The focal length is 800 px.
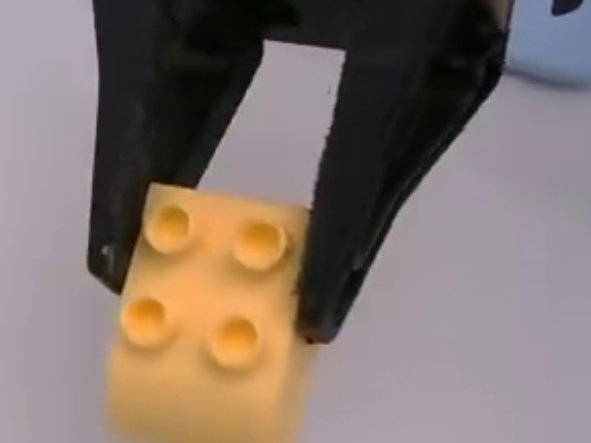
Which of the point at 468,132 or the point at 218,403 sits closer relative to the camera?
the point at 218,403

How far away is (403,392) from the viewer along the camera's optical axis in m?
0.348

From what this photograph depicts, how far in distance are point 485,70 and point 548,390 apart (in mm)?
239

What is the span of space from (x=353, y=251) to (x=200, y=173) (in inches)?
1.97

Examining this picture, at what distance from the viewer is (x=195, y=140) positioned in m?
0.162

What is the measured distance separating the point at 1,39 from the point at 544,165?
30.4cm

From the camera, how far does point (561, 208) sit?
1.424 feet

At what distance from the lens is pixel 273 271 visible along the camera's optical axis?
0.131 m

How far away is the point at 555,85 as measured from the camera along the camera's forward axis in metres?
0.497

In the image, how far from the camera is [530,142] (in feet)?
1.513

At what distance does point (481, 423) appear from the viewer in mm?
346

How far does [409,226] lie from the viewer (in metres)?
0.407

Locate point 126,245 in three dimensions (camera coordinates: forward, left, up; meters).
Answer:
(0.136, 0.029, -0.004)

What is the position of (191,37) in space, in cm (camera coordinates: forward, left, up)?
(15.9, 2.0, 3.5)

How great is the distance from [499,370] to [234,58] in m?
0.241

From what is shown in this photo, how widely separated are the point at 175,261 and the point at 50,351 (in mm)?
216

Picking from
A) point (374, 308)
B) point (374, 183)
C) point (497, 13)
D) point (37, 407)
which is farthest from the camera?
point (374, 308)

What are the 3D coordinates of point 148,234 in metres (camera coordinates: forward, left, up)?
(0.134, 0.025, -0.002)

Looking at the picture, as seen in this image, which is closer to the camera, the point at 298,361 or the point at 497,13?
the point at 298,361

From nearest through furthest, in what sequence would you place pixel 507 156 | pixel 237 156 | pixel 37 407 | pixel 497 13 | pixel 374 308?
pixel 497 13 → pixel 37 407 → pixel 374 308 → pixel 237 156 → pixel 507 156

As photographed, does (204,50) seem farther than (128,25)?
Yes

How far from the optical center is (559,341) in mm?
381

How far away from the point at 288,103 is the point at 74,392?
20.1 centimetres
